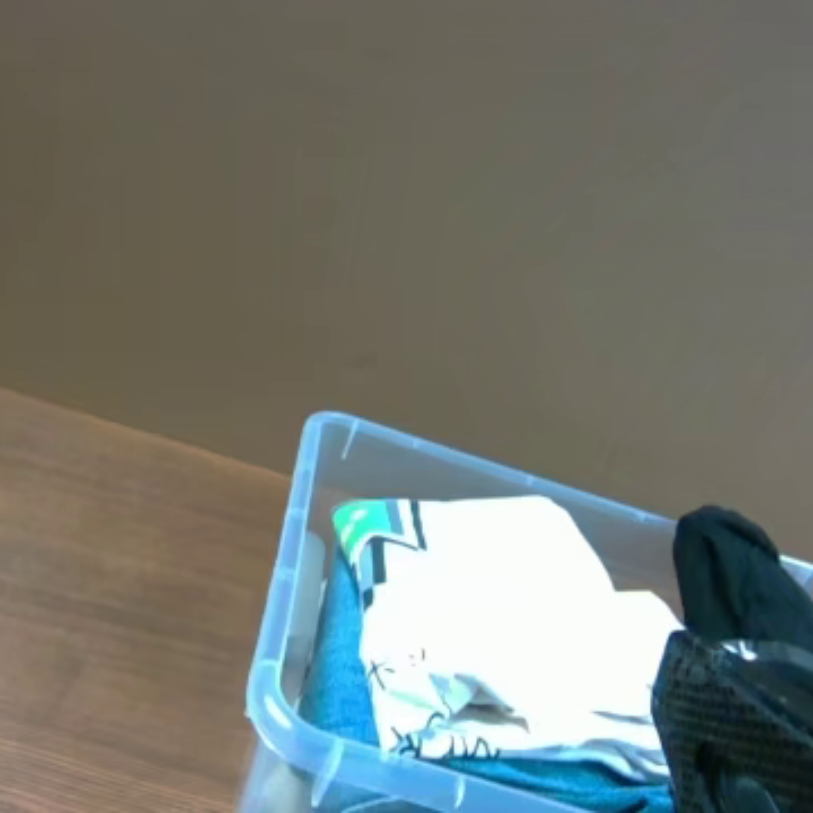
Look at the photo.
> Give the lateral move that would center the gripper on the white garment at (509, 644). Reply in plain English.
8.2cm right, approximately.
> How far into the scene is the white garment, counting from the camera? Reply in plain English.
It's roughly 29.4cm from the lens.
> is the container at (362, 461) left of the jaws
(Y/N)
N
